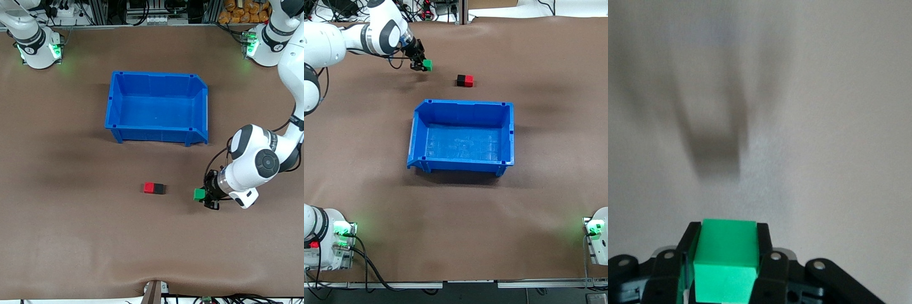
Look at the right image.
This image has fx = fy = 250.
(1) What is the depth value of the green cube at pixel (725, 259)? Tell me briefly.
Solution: Roughly 5.0 inches.
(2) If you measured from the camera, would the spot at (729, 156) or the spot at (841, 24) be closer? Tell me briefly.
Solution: The spot at (841, 24) is closer.
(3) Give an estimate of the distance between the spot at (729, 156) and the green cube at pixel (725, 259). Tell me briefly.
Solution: Roughly 3.9 inches in a straight line.
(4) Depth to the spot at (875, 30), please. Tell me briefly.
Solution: Roughly 6.8 inches from the viewpoint.
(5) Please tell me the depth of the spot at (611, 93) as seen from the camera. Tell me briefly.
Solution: It's 6.9 inches away.
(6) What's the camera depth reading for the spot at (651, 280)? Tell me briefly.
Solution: Approximately 3.5 inches.
